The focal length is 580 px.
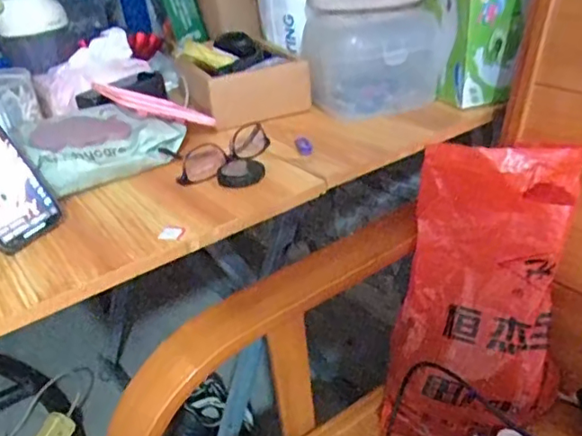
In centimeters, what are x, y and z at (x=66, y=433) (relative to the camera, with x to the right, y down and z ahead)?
(-43.9, 42.1, 108.5)

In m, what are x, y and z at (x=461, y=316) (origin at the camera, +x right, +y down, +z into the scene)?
(0.200, 0.116, 0.674)

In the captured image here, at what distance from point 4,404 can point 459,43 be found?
3.853 feet

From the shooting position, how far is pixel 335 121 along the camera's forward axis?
777mm

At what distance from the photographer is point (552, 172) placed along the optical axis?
2.016 ft

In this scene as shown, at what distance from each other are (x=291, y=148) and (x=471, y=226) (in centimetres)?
23.3

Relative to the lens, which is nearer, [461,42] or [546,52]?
[546,52]

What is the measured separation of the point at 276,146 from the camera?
0.727 metres

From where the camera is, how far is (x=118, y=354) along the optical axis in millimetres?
1424

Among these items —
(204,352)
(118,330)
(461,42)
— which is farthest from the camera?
(118,330)

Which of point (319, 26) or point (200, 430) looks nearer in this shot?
point (319, 26)

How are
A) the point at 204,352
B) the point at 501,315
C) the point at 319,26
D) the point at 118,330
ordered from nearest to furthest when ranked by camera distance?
the point at 204,352 < the point at 501,315 < the point at 319,26 < the point at 118,330

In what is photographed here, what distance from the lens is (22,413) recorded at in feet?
4.002

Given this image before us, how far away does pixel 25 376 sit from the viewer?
130.1cm

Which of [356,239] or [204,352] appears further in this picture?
[356,239]

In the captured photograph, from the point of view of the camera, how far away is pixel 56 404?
1.262 meters

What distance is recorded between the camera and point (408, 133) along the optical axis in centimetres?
72.6

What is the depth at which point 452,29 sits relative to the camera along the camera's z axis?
0.750 m

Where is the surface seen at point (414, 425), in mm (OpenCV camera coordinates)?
(151, 255, 693)

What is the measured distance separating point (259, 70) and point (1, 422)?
0.969 metres

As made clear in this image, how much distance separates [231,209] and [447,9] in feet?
1.316

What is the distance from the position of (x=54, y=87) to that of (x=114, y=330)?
2.330 feet

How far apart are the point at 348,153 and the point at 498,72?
251mm
